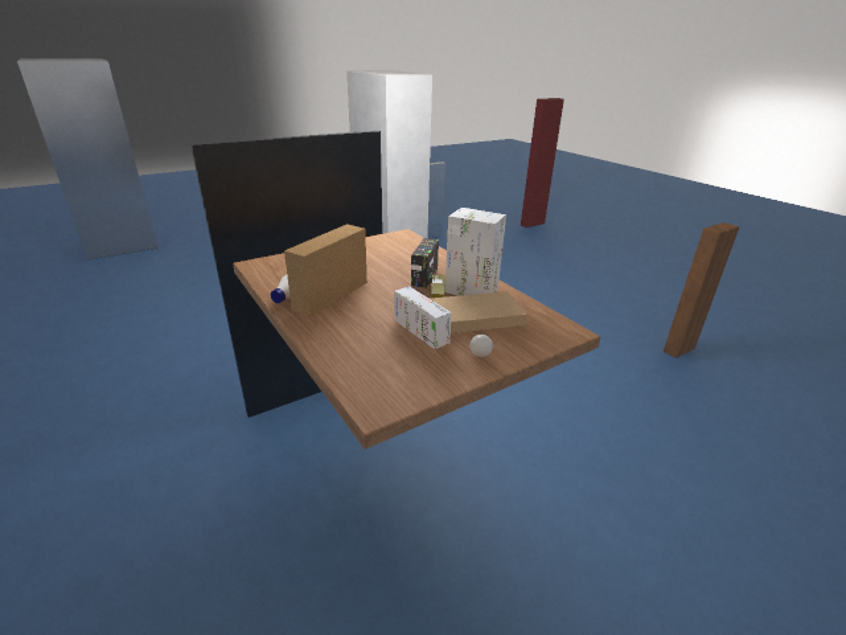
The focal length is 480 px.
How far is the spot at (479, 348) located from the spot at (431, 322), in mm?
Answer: 100 millimeters
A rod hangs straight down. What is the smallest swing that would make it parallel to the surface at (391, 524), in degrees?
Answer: 90 deg
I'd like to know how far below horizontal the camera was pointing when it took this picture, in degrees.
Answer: 30 deg
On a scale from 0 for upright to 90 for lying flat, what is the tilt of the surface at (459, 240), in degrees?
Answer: 0 deg
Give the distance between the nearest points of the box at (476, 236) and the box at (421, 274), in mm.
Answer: 46 millimeters
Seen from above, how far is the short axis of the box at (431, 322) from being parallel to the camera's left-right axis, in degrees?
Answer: 38 deg
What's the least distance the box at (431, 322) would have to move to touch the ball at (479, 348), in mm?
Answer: 46 millimeters
